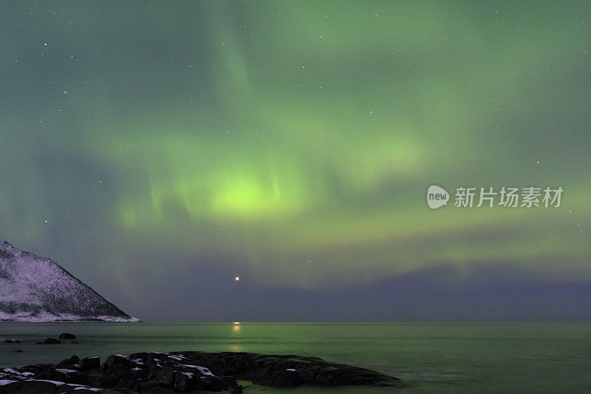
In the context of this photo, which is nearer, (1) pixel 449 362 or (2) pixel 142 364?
(2) pixel 142 364

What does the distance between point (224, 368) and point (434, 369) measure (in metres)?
18.9

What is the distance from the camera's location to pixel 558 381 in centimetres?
3803

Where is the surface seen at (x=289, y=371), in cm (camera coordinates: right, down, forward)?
(-35, 1109, 3262)

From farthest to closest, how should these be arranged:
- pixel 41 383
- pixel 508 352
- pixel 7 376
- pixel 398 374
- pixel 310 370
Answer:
pixel 508 352, pixel 398 374, pixel 310 370, pixel 7 376, pixel 41 383

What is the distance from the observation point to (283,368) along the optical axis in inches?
1348

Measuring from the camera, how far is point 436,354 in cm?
6425

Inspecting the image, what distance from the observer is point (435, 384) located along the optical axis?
34.4 metres

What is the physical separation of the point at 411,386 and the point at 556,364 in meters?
26.1

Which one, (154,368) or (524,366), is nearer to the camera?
(154,368)

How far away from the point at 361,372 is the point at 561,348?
5747cm

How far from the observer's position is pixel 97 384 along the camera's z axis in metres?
28.2

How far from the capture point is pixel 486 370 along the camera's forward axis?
144 ft

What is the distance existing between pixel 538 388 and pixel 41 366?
33.7 m

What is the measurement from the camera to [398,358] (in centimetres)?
5650

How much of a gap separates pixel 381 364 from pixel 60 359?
3366 cm

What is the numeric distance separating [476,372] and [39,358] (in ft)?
149

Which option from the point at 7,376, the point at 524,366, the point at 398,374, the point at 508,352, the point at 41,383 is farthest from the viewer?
the point at 508,352

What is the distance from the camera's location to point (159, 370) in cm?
2952

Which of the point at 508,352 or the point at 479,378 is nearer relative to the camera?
the point at 479,378

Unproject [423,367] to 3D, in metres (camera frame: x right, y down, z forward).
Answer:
(11.56, 15.40, 46.25)

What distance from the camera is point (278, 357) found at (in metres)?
43.8

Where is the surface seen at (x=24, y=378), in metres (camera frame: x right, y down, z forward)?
(-15.12, 10.11, 28.62)
